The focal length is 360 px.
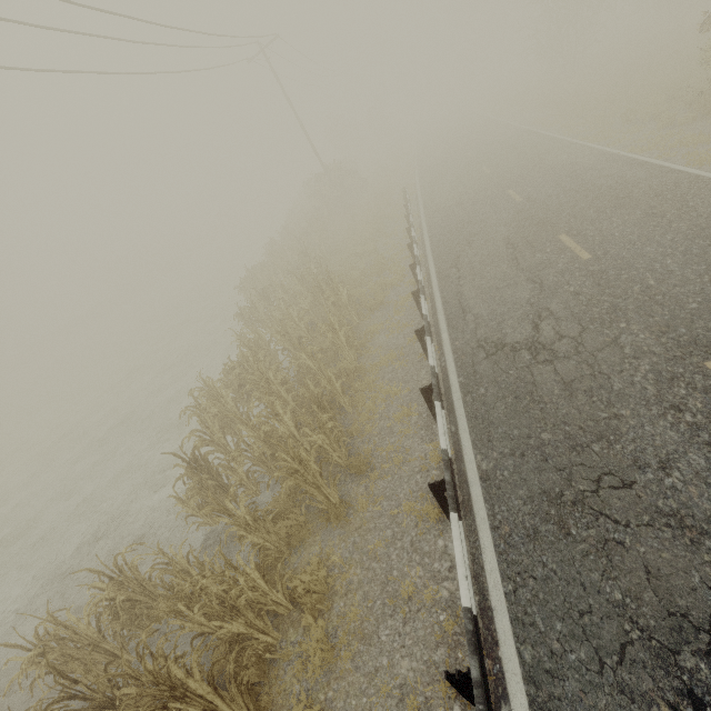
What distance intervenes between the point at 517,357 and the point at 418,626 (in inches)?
192

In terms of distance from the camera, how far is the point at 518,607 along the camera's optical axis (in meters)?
4.05

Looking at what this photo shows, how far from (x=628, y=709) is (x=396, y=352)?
733 centimetres

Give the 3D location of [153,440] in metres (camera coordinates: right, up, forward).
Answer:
(-7.41, -3.12, 13.06)

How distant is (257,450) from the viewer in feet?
25.8

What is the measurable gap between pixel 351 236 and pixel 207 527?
16883mm

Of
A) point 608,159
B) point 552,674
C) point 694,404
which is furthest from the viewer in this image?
point 608,159

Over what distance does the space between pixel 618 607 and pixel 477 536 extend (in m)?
1.61

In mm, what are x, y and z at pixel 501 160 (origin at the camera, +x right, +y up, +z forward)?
(7654, 10215, 18625)

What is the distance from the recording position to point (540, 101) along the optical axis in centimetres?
2544

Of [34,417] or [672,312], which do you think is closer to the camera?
[672,312]

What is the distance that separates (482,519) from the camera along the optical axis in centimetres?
500

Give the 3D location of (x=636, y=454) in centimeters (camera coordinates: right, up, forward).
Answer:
(366, -130, 464)

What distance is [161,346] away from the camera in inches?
942

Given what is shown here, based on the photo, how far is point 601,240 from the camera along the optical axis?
877cm

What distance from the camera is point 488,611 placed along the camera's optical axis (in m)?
4.19

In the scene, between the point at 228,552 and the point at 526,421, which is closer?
the point at 526,421

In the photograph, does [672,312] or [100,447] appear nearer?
[672,312]

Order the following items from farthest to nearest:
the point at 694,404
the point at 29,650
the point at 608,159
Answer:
the point at 608,159 > the point at 29,650 > the point at 694,404

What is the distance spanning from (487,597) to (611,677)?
127 centimetres

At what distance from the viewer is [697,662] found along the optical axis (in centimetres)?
313

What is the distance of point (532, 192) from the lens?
1321 cm
